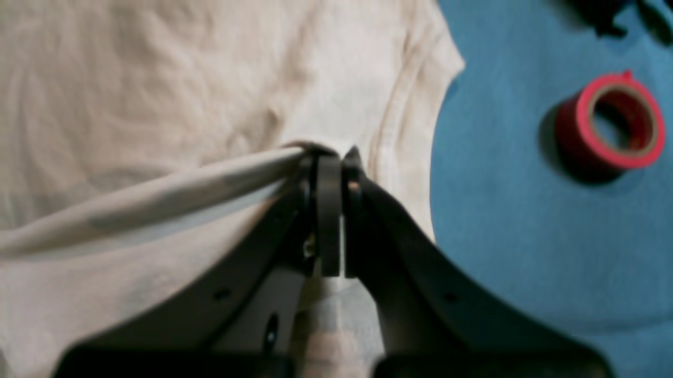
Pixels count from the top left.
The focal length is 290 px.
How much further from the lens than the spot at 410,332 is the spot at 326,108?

Roughly 83 mm farther from the camera.

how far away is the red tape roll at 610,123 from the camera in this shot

149 mm.

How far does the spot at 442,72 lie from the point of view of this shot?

It's 150 mm away.

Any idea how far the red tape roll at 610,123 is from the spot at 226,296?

Roughly 196 mm.

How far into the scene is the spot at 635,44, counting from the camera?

I'd say 157 mm.

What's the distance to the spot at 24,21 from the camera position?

The depth is 173 mm.

